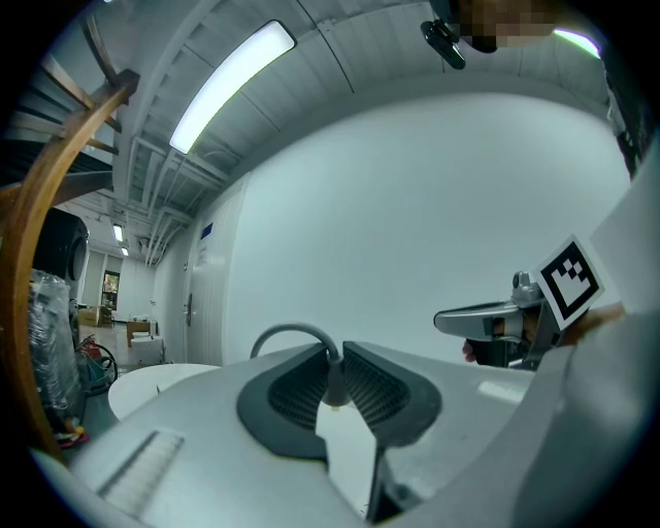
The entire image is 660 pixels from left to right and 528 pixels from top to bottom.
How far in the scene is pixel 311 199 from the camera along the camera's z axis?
2.205 feet

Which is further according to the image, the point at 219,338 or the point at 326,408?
the point at 219,338

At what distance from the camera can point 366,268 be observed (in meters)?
0.498

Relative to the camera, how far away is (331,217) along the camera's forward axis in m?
0.602

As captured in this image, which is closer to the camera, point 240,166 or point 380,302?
point 380,302

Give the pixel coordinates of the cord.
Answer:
(295, 327)

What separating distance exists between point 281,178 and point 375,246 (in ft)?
2.352

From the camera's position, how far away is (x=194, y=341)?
1046 mm

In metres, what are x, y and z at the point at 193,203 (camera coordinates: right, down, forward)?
(-1.847, -0.826, 1.598)

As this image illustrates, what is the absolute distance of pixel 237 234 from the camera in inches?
36.14

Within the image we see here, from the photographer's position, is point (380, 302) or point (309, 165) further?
point (309, 165)

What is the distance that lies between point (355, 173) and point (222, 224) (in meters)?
1.106

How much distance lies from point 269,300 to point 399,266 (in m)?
0.551

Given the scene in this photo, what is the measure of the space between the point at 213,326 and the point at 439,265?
4.200 ft

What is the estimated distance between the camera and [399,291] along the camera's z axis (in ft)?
1.434

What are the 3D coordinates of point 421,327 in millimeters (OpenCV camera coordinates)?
(251, 175, 389)

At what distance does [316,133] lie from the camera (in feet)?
2.613

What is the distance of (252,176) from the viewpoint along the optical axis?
40.51 inches
